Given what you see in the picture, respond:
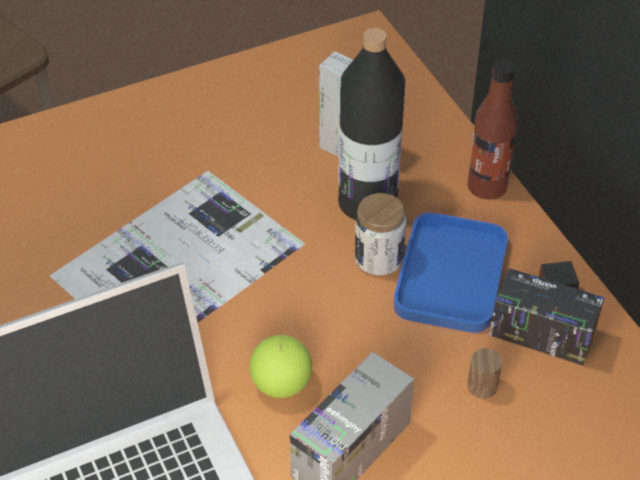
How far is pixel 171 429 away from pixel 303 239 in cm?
37.2

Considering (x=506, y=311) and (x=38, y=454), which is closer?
(x=38, y=454)

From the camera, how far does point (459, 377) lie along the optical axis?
1695 millimetres

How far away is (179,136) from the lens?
2.002 metres

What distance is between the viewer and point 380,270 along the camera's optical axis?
1798 mm

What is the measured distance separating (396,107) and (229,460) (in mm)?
517

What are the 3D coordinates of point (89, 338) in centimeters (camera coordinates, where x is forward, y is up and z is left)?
(153.5, -11.7, 27.4)

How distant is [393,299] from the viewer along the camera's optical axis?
1783mm

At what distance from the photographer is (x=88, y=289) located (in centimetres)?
179.4

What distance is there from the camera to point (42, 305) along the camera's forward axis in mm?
1775

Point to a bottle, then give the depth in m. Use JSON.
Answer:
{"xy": [370, 124], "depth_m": 1.737}

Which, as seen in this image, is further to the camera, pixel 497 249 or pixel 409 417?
pixel 497 249

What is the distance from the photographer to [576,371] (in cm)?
170.2

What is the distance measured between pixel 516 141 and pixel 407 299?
715mm

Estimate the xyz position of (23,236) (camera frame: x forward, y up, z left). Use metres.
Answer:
(1.861, 0.005, 0.428)

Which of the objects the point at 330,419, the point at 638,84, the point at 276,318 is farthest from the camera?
the point at 638,84

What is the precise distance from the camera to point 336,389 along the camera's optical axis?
5.124ft

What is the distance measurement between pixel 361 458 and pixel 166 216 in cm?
52.0
